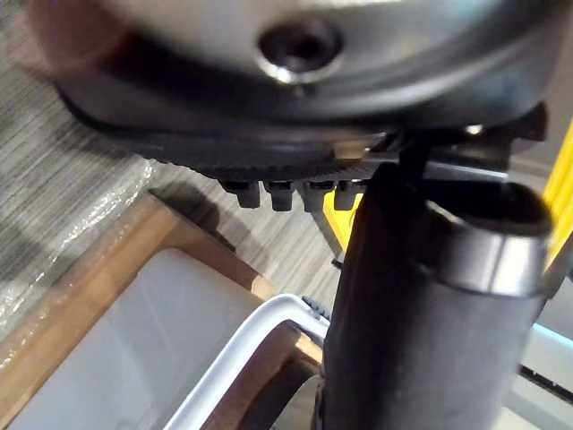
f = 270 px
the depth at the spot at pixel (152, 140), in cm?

~5.4cm

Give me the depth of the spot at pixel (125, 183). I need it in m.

~0.568m

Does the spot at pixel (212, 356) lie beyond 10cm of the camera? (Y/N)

Y

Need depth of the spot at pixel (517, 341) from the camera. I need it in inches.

~2.0in

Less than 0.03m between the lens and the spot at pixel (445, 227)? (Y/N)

N

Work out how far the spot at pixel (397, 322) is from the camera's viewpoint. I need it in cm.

~5.4cm

